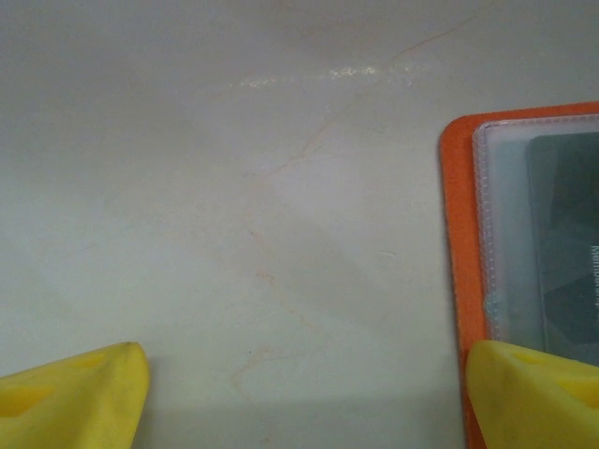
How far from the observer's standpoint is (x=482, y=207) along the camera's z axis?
0.323 feet

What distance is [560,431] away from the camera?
0.200 ft

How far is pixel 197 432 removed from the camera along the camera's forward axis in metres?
0.098

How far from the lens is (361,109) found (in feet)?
0.341

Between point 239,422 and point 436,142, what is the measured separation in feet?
0.306

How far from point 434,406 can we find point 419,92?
8.6 cm

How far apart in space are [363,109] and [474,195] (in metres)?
0.038

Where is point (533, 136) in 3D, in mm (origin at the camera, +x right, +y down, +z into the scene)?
(64, -24, 100)

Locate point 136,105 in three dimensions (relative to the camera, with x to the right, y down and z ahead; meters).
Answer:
(-0.048, -0.035, 0.106)

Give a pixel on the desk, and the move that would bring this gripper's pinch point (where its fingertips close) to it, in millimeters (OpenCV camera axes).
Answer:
[234,187], offset (-20, -45, 10)

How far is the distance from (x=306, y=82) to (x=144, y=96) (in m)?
0.047

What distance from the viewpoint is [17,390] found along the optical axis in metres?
0.071

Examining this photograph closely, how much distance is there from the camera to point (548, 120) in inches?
3.97

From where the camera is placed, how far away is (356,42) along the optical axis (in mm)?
106

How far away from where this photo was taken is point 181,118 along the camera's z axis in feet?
0.346
